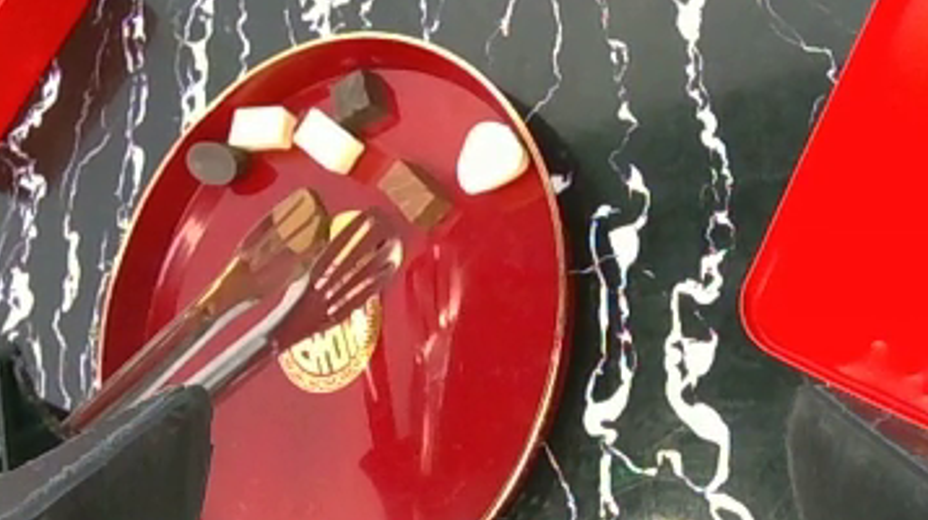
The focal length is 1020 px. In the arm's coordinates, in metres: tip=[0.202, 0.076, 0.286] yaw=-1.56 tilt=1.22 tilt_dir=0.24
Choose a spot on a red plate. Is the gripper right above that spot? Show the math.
Red plate: at (378, 443)
Going straight down, the gripper lands at: (889, 507)
Offset right in the image ≈ -0.235 m
Offset up in the image ≈ 0.040 m
Image right, in the arm's axes = (cos(yaw), sin(yaw)) = (cos(-1.56), sin(-1.56)) = (0.011, -1.000)
Image up, in the arm's axes = (-sin(yaw), cos(yaw)) = (1.000, 0.011)
Move = offset right * image right + offset up * image up = -0.235 * (0.011, -1.000) + 0.040 * (1.000, 0.011) = (0.037, 0.235) m
Target = tip + move = (0.202, 0.076) + (0.037, 0.235) = (0.239, 0.311) m
Length of the move = sqrt(0.037^2 + 0.235^2) = 0.238 m
Lined up (within 0.02 m)? 0.238 >= 0.02, so no
